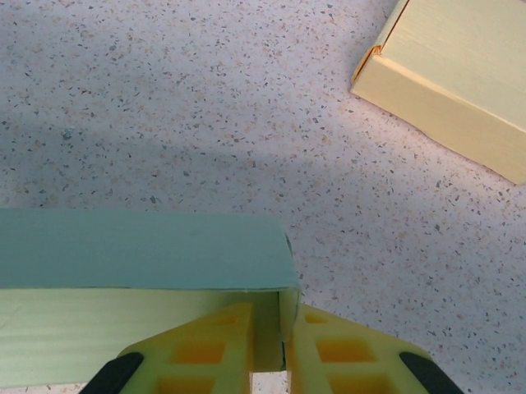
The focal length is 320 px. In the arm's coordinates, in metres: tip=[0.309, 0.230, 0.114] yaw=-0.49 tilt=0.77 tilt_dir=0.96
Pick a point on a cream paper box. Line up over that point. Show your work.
Cream paper box: pixel (445, 65)
Going straight down, the gripper lands at: (269, 319)
Gap right in the image: about 0.122 m
Gap up in the image: about 0.148 m
Image right, in the arm's axes = (cos(yaw), sin(yaw)) = (cos(-0.49), sin(-0.49)) = (0.882, -0.471)
Image up, in the arm's axes = (-sin(yaw), cos(yaw)) = (0.471, 0.882)
Move = gap right * image right + gap up * image up = 0.122 * (0.882, -0.471) + 0.148 * (0.471, 0.882) = (0.177, 0.073) m
Target = tip + move = (0.309, 0.230) + (0.177, 0.073) = (0.486, 0.303) m
Length of the move = sqrt(0.177^2 + 0.073^2) = 0.191 m
Lined up already (within 0.02 m)? 0.191 >= 0.02, so no
